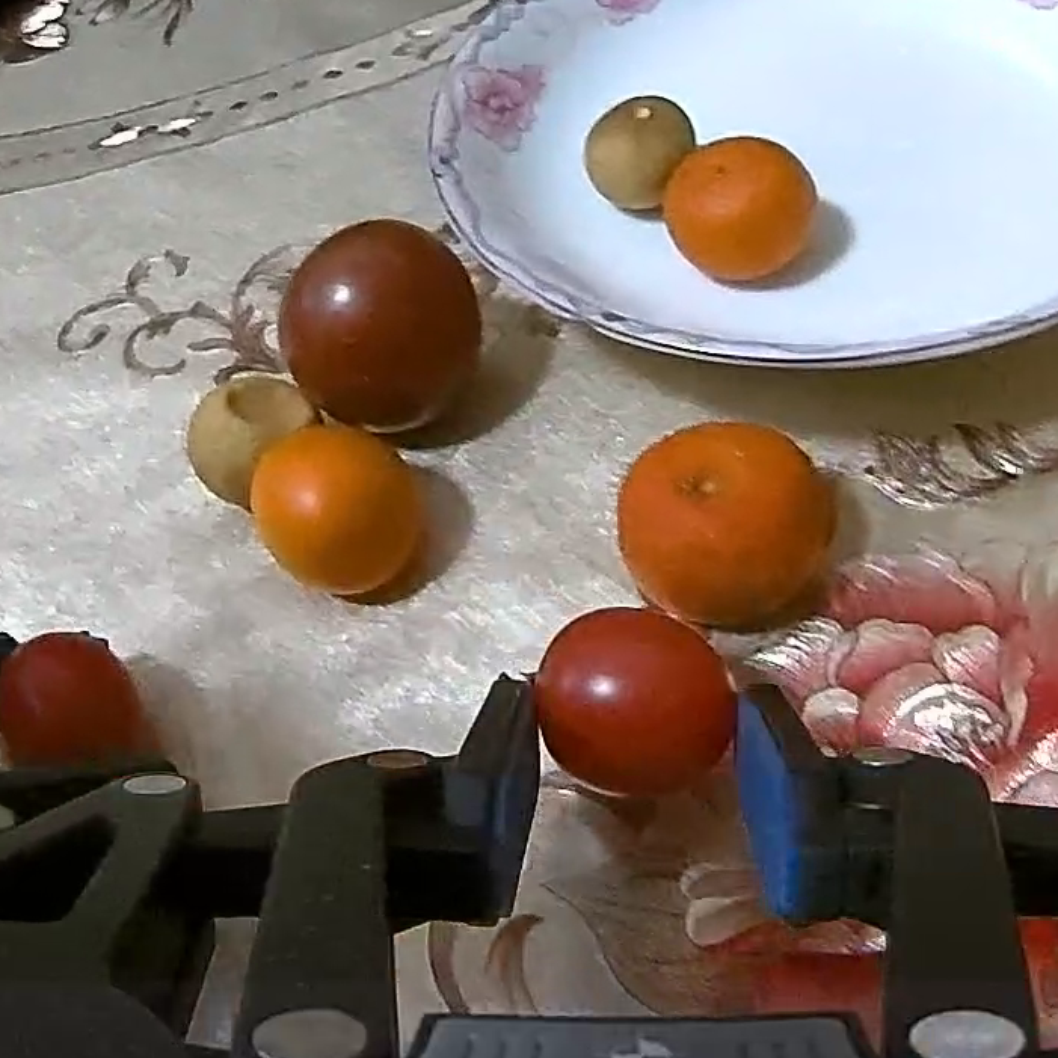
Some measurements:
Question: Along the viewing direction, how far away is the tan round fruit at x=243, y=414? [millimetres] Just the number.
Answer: 210

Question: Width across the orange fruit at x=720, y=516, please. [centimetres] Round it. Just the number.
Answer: 4

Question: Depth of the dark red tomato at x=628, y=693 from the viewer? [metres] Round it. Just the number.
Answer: 0.13

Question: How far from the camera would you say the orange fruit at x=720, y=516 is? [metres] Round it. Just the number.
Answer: 0.17

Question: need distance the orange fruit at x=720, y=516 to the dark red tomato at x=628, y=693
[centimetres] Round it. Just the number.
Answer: 5

